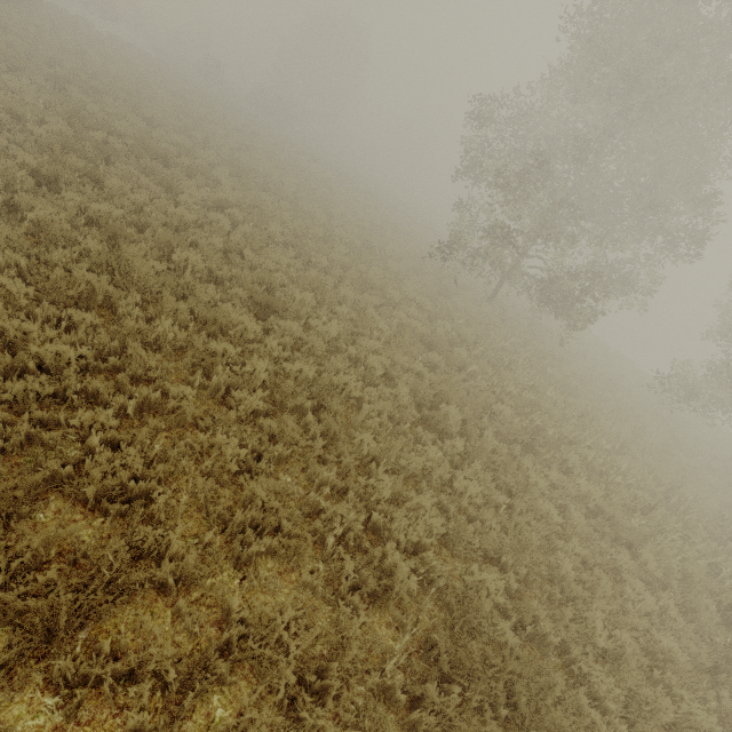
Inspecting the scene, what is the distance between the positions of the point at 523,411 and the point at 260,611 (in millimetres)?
9336

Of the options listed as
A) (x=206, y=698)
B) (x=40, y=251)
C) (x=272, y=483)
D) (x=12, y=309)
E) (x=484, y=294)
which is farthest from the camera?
(x=484, y=294)

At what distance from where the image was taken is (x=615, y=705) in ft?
15.4

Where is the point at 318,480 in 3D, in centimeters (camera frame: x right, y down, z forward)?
(-68, 165, 526)

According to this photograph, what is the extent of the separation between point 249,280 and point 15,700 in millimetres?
6874

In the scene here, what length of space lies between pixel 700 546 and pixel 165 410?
12285 mm

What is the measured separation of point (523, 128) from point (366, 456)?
19.6 metres

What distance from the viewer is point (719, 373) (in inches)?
622

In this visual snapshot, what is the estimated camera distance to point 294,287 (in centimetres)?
962

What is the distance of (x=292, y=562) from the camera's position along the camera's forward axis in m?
3.93

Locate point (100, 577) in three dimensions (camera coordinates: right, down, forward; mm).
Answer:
(-2171, 1723, 2988)

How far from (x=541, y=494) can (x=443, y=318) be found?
7711mm

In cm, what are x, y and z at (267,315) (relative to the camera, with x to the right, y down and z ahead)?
(-218, -112, 808)

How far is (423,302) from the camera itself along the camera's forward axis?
14047 mm

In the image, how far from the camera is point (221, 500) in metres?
4.30

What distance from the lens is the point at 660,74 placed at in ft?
42.5

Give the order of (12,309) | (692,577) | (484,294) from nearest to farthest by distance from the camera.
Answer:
(12,309), (692,577), (484,294)

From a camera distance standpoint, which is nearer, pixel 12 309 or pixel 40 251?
pixel 12 309

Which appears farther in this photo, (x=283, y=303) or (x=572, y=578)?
(x=283, y=303)

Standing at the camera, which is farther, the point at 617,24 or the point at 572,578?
the point at 617,24

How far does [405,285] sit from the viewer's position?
1502 cm

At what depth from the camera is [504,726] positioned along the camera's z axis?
4098 millimetres
